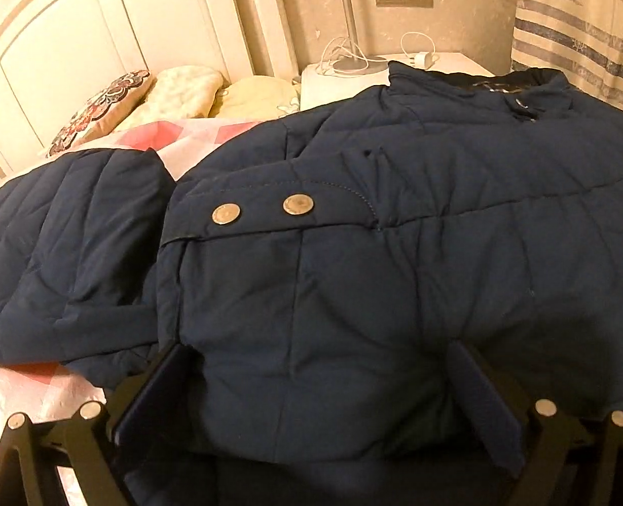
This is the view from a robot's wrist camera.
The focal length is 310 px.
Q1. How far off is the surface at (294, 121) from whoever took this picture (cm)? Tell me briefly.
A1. 22 cm or so.

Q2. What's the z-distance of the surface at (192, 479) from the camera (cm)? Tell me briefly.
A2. 9 cm.

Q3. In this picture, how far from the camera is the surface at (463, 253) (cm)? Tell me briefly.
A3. It's 12 cm away.

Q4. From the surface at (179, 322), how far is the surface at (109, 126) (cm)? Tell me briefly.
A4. Around 68 cm.

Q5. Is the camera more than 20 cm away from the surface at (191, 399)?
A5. Nope

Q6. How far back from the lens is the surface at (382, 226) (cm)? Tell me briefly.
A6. Estimated at 12 cm.

